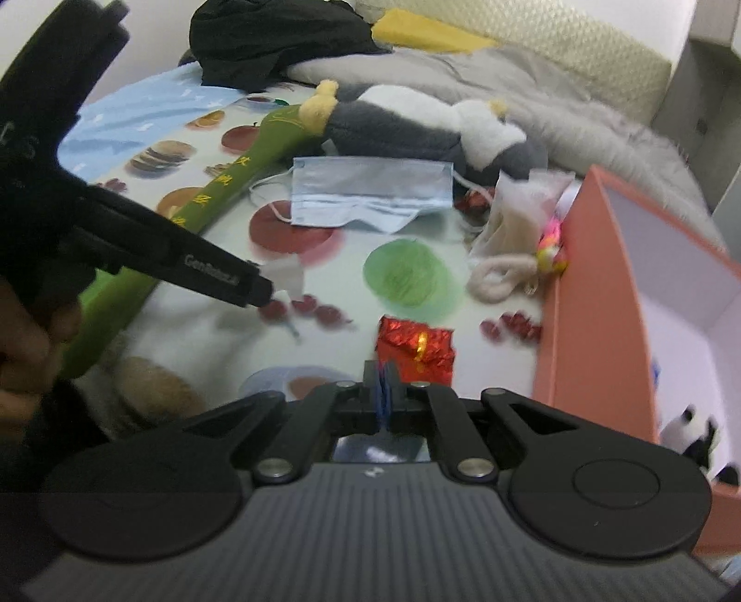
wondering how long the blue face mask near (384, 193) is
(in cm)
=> 17.8 centimetres
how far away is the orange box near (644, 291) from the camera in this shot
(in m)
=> 0.354 metres
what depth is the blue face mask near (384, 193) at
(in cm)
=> 35.4 centimetres
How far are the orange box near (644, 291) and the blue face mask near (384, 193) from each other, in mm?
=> 362 millimetres
